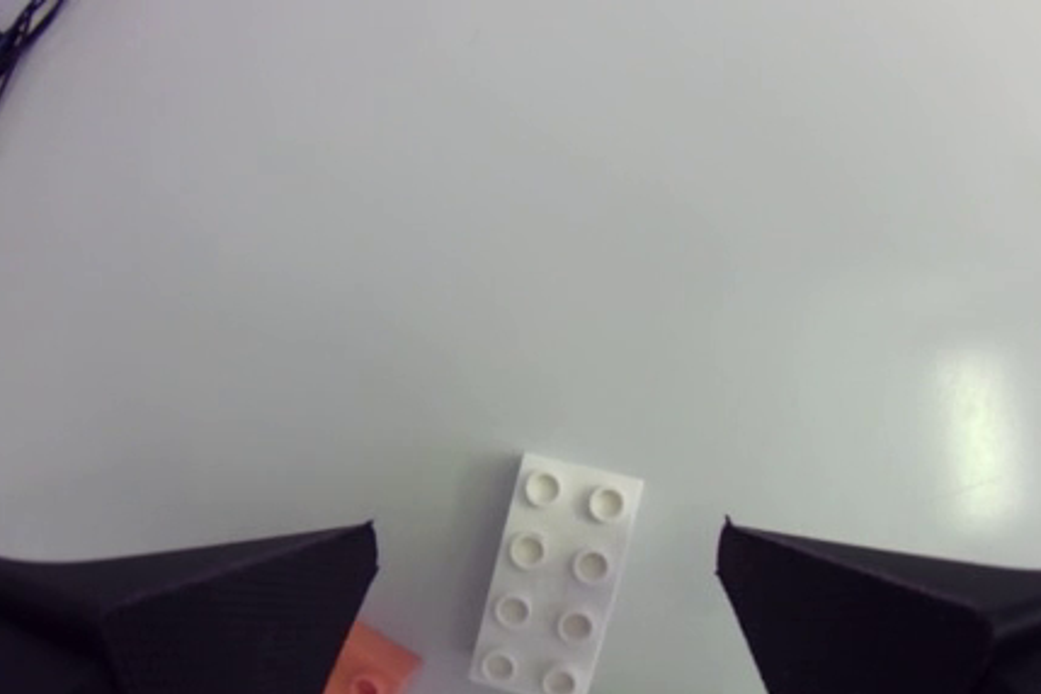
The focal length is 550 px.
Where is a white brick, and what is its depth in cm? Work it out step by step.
Location: (556, 583)
Edges: (493, 565), (615, 596)
Size in pixels = √((615 - 493)² + (596 - 565)²) = 126 px
Actual size ≈ 3.4 cm
Depth = focal length · actual size / size in pixels = 550 · 3.4 / 126 = 14.8 cm
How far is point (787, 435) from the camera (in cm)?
15.1
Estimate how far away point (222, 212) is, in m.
0.183
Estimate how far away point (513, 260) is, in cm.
16.7
